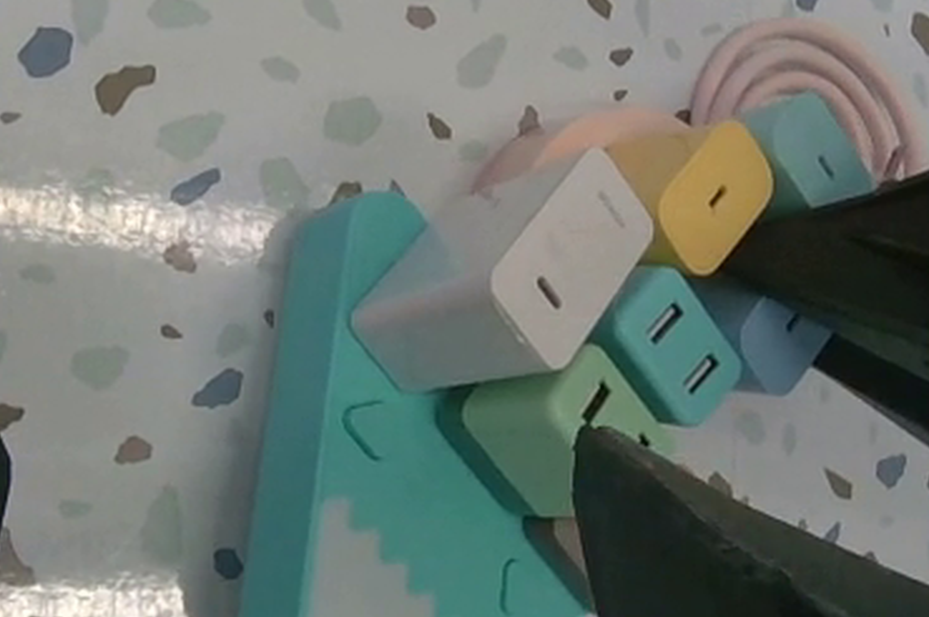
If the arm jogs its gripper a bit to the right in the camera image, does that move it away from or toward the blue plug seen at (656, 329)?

Toward

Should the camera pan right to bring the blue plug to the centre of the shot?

Yes

